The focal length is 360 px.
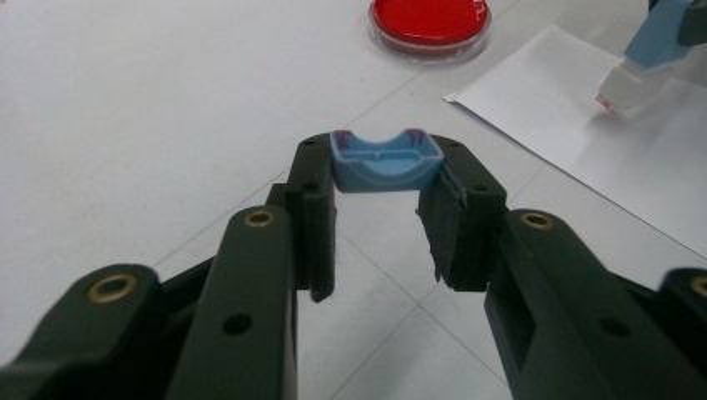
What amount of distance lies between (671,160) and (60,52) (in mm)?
375

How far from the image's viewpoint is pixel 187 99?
217 millimetres

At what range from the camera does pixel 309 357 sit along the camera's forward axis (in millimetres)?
136

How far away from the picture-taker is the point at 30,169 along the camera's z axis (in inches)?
7.44

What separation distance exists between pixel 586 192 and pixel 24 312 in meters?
0.253

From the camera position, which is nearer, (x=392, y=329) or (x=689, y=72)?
(x=392, y=329)

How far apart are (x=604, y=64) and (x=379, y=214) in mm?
179

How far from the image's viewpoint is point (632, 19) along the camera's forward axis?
0.820ft

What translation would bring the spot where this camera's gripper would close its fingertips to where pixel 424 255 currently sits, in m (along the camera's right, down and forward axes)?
(0.026, 0.029, 0.050)

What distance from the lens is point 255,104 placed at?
21.3cm

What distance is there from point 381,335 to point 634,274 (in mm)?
110

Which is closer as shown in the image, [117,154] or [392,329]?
[392,329]

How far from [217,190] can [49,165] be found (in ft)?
0.314

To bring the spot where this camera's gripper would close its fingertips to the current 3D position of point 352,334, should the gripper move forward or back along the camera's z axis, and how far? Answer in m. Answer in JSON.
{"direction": "forward", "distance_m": 0.033}

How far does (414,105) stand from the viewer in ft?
0.685

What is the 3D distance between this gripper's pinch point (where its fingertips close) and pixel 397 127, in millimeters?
101

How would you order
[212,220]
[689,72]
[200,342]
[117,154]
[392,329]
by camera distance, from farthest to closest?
[689,72] > [117,154] > [212,220] > [392,329] > [200,342]

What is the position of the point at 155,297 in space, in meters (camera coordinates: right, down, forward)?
(-0.033, 0.016, 0.060)

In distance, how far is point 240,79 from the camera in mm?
225

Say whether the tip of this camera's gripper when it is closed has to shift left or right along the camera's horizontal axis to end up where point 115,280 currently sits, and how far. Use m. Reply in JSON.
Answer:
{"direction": "left", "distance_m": 0.045}

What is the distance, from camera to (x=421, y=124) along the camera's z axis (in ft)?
0.660

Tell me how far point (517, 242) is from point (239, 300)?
0.053m

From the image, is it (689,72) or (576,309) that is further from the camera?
(689,72)

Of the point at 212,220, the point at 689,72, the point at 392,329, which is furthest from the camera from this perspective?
the point at 689,72

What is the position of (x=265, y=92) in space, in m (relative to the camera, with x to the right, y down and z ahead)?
(-0.053, -0.065, 0.218)

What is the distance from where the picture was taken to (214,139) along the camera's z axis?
198 millimetres

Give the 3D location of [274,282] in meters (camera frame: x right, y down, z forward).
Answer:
(-0.013, 0.014, 0.061)
